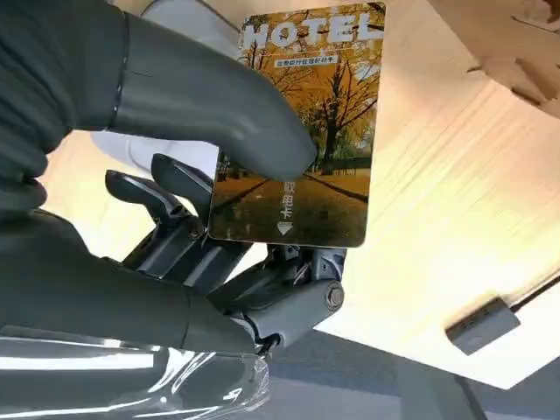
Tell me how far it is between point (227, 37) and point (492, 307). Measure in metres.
The direct distance between point (227, 37) and point (492, 307) works out to 0.363 metres.
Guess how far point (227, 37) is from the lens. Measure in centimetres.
Point (227, 37) appears at a camera distance of 18.1 centimetres.
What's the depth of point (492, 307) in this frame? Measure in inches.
Point (492, 307) appears at a camera distance of 14.8 inches.
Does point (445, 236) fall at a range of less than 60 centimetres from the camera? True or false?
true
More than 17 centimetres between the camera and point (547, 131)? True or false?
true
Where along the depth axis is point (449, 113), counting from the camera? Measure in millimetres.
The range from the camera to point (449, 113) is 233 millimetres.
